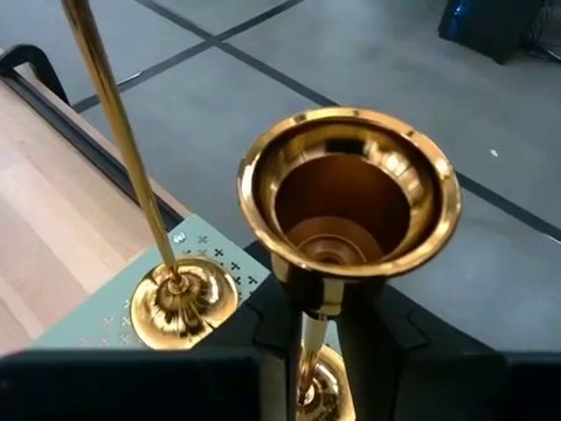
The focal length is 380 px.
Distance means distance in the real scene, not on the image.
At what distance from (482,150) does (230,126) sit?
1.20 meters

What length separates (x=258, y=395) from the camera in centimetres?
3.6

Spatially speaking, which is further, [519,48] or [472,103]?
[519,48]

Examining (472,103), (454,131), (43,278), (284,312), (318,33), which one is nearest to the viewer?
(284,312)

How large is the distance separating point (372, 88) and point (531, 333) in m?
1.36

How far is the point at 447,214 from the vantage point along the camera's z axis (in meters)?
0.07

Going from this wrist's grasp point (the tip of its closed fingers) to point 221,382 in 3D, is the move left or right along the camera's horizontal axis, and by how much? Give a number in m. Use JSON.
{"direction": "left", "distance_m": 0.017}

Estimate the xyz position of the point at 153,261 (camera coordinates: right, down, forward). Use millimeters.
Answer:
(-87, 35, 261)

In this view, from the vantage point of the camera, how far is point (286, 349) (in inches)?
2.39

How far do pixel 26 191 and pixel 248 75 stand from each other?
172.0 centimetres

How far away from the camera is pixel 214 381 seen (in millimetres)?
34

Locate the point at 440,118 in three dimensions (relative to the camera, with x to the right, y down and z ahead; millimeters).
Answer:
(814, -468, 1918)

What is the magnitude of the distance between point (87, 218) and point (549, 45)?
9.583 ft

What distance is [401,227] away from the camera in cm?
7.8

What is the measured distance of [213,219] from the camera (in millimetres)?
1469

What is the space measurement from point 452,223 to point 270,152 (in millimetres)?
36

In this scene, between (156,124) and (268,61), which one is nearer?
(156,124)

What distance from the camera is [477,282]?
1381mm

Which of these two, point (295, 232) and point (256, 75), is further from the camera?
point (256, 75)

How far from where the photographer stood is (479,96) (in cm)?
204.6

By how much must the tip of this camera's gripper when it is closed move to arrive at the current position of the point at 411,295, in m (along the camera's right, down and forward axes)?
(0.454, 0.282, 1.230)

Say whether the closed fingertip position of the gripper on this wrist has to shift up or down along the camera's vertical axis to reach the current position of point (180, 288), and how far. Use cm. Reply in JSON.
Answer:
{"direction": "down", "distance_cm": 3.0}

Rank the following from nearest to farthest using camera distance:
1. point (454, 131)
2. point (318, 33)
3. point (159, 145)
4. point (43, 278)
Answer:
point (43, 278) < point (159, 145) < point (454, 131) < point (318, 33)

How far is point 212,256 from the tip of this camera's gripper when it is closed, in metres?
0.17

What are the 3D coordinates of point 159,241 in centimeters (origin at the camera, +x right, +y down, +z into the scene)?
(-5.7, 1.5, 18.0)

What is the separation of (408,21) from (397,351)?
2849mm

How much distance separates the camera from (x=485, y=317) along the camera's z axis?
130.3 cm
